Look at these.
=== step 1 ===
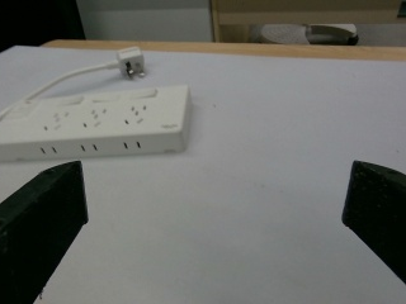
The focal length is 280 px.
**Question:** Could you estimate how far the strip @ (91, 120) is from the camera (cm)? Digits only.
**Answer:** 27.1

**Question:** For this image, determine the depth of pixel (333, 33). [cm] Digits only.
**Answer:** 184.3

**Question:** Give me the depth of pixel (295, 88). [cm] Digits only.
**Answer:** 31.8

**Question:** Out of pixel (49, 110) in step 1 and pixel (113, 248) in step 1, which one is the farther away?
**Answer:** pixel (49, 110) in step 1

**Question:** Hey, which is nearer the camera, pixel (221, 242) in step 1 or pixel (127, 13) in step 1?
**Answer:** pixel (221, 242) in step 1

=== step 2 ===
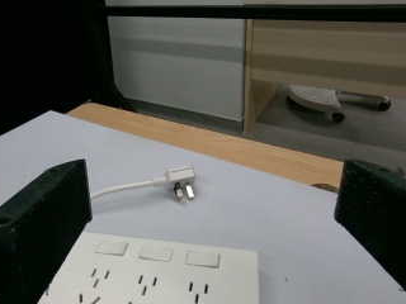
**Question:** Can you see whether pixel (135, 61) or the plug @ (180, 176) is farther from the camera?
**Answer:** pixel (135, 61)

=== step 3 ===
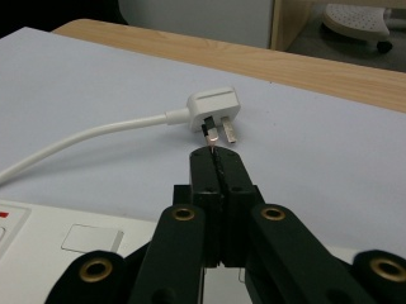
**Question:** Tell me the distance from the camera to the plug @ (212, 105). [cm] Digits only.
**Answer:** 19.0

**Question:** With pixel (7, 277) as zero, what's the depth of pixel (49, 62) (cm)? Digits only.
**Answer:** 20.4

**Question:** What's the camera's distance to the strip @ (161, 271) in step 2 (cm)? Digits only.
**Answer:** 23.7

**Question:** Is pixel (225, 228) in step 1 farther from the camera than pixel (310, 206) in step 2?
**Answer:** no

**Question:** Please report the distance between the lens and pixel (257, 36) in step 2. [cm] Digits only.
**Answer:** 135.0

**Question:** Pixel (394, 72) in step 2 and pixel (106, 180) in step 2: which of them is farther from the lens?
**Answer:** pixel (394, 72) in step 2

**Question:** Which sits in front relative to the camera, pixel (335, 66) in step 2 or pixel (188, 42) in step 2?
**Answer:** pixel (335, 66) in step 2

